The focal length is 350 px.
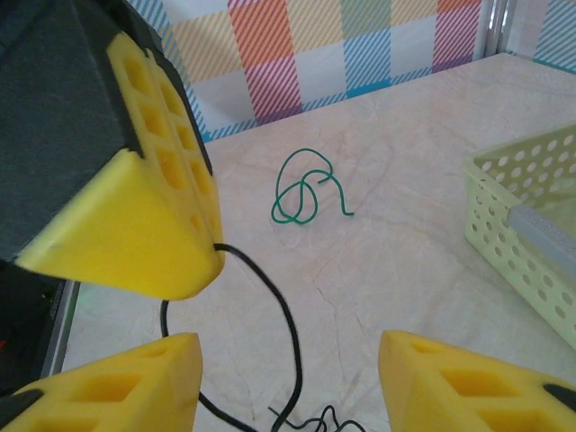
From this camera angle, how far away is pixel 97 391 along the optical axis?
0.071m

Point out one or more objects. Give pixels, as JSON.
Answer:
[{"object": "green cable", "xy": [305, 191]}]

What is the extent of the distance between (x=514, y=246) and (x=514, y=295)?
0.045 meters

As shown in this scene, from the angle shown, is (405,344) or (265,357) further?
(265,357)

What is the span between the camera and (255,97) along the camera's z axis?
1.977 ft

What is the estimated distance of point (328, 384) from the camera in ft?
0.805

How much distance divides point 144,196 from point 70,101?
0.022m

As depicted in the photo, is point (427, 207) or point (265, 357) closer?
point (265, 357)

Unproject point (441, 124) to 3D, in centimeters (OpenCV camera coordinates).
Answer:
(21.1, -12.4, 47.1)

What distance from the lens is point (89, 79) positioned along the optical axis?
67 mm

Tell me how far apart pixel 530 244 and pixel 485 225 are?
0.039m

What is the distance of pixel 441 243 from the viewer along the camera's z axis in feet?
1.051

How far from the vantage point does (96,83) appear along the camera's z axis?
0.219 ft

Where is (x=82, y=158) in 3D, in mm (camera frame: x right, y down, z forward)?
(-39, -11, 68)

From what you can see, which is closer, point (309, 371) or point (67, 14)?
point (67, 14)

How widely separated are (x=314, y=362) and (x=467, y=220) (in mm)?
175

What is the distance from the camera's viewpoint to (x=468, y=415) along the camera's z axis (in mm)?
56

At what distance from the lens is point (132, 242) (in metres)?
0.075
